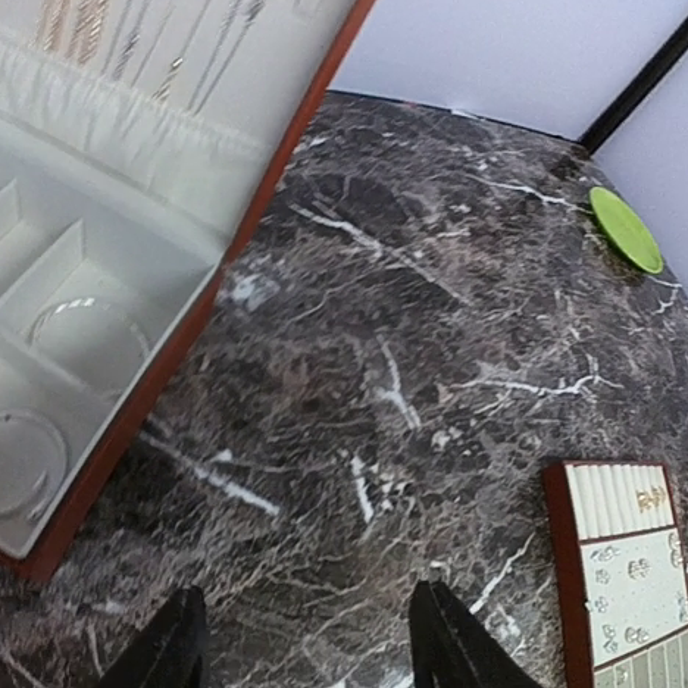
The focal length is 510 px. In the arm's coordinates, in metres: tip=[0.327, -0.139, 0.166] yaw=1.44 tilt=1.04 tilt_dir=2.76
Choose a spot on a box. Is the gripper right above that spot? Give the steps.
Box: at (121, 428)
Spot straight below the gripper: (188, 617)
Offset right in the picture ≈ -0.041 m
Offset up in the picture ≈ 0.077 m
Picture right, in the arm's axes = (cos(yaw), sin(yaw)) = (cos(1.44), sin(1.44)) = (0.130, 0.991)
Picture up, in the arm's axes = (-sin(yaw), cos(yaw)) = (-0.991, 0.130)
Move = offset right × picture right + offset up × picture up = -0.041 × (0.130, 0.991) + 0.077 × (-0.991, 0.130) = (-0.082, -0.031) m
Goal = tip + move = (0.327, -0.139) + (-0.082, -0.031) = (0.245, -0.170) m
Length of the move = √((-0.082)² + (-0.031)²) = 0.088 m
Lined up (within 0.02 m)? 0.088 ≥ 0.02, so no
